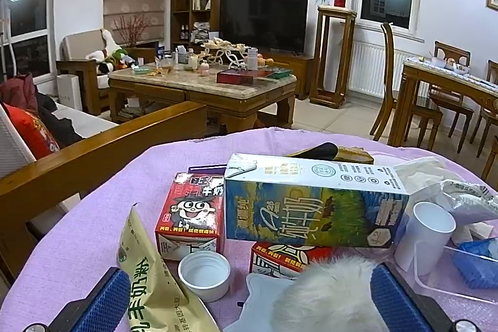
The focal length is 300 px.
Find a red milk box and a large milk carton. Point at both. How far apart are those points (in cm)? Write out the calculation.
Red milk box: pixel (192, 215), depth ≈ 22.8 cm
Large milk carton: pixel (313, 208), depth ≈ 18.7 cm
Offset across the image ≈ 8.5 cm
Depth offset = 22.8 - 18.7 = 4.1 cm
Distance = √(offset across the image² + depth offset²) = √(8.5² + 4.1²) = 9.4 cm
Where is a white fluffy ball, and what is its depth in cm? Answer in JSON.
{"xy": [330, 322], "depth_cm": 13.3}
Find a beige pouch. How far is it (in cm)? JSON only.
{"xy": [165, 312], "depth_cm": 16.4}
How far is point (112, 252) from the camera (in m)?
0.21
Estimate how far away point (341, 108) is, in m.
3.15
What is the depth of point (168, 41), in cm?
396.1
